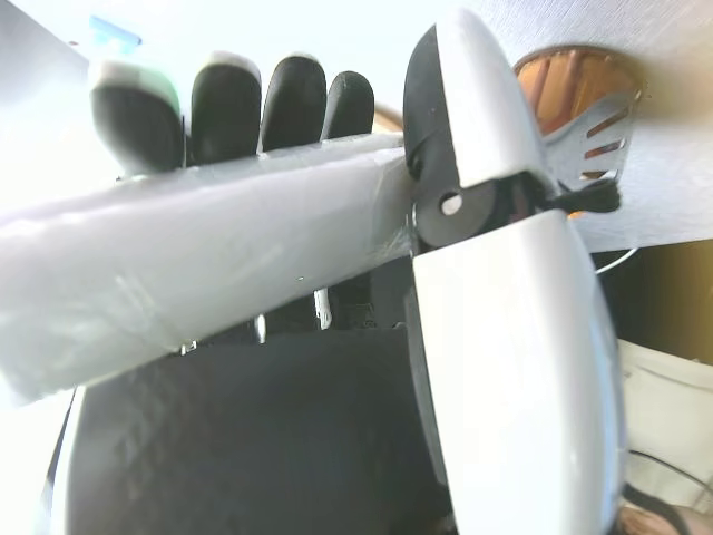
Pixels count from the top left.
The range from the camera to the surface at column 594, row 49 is six inches.
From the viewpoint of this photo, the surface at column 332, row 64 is nine inches away.
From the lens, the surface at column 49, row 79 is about eleven inches away.
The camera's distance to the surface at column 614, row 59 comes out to six inches.
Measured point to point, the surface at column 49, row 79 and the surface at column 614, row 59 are sixteen inches apart.
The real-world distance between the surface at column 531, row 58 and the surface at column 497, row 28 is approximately one inch.
